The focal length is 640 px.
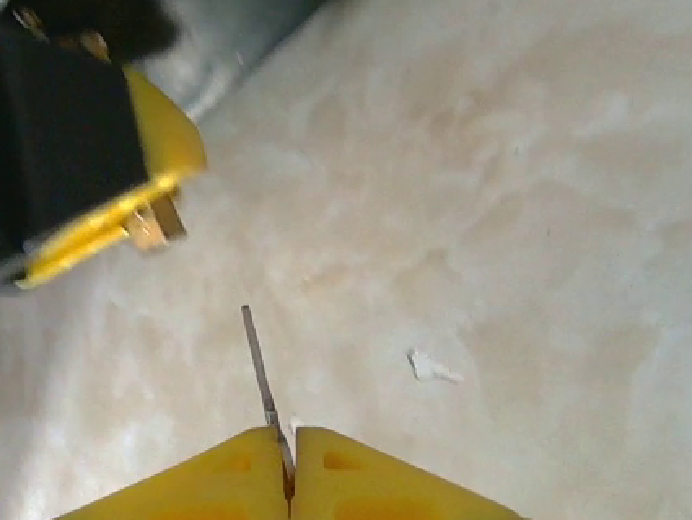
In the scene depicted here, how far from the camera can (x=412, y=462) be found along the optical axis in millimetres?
169

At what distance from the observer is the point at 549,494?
14.3cm

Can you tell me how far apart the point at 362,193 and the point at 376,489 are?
13.2 centimetres

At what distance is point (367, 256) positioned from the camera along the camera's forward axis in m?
0.19

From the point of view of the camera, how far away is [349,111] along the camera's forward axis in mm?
209

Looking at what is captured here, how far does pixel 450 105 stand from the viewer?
0.591 ft

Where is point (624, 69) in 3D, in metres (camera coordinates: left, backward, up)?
(-0.062, -0.147, 0.043)

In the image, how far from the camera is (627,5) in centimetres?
14.9

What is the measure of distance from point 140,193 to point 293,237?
0.206ft

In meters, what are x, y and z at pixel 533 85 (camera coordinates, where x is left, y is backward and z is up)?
(-0.046, -0.163, 0.044)

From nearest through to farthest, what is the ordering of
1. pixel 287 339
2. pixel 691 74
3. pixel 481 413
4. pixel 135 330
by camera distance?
pixel 691 74, pixel 481 413, pixel 287 339, pixel 135 330

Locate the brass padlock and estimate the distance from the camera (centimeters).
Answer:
(157, 222), 19.1 centimeters

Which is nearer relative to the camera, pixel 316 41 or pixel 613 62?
pixel 613 62

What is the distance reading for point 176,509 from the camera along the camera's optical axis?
71mm

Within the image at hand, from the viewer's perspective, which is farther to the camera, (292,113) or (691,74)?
(292,113)

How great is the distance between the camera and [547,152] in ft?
0.52

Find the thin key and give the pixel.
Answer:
(261, 370)

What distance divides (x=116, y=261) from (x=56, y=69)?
166 mm

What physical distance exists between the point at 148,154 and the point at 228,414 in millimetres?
101
